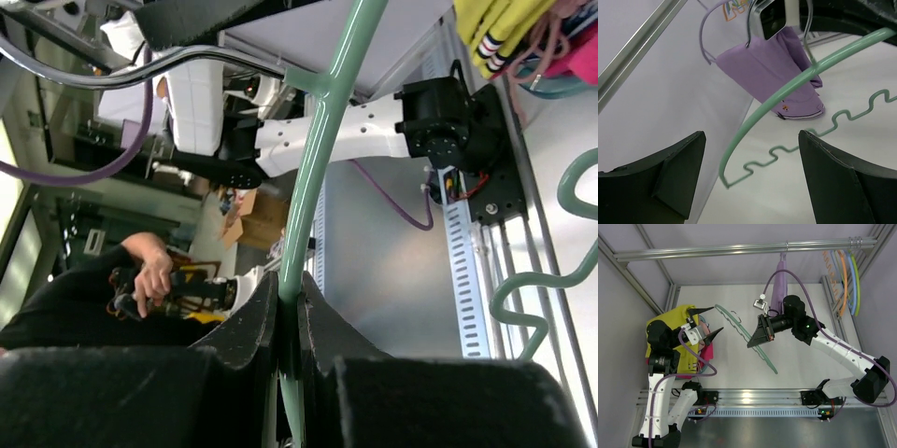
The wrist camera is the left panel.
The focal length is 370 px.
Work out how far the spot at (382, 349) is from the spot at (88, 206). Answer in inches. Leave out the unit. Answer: 190
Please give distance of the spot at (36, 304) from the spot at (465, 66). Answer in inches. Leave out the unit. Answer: 45
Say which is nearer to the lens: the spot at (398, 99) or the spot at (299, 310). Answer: spot at (299, 310)
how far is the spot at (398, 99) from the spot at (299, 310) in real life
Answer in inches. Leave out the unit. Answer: 15
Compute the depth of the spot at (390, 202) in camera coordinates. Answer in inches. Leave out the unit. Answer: 25
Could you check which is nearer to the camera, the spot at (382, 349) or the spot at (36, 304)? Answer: spot at (382, 349)
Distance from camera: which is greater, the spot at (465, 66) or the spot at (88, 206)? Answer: spot at (88, 206)
